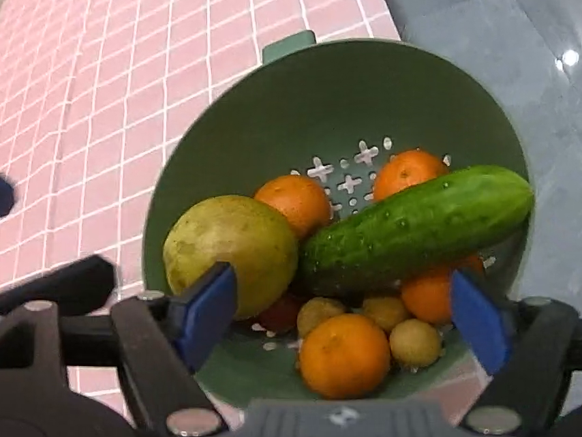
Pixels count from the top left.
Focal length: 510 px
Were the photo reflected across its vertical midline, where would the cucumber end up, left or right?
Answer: left
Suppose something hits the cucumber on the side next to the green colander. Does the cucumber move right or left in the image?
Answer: right
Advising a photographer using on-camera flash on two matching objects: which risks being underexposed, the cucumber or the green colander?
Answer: the green colander
